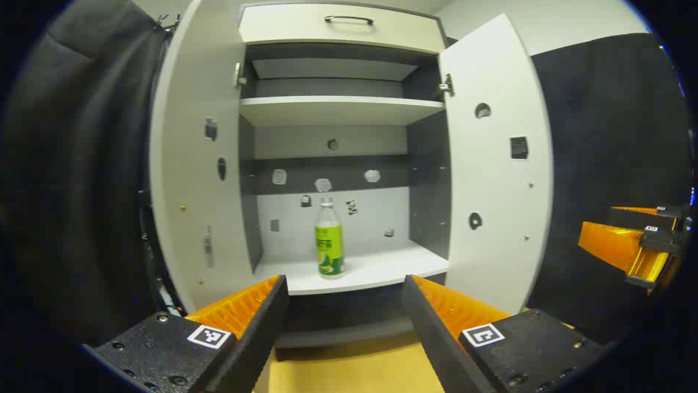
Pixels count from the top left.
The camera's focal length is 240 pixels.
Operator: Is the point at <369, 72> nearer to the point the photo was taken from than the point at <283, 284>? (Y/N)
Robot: N
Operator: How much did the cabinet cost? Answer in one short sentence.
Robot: I can't tell the cabinet's price from a photo.
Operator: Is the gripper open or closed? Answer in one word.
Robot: Open
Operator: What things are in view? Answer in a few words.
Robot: Cabinet, bottle, black curtains, orange gripper fingers
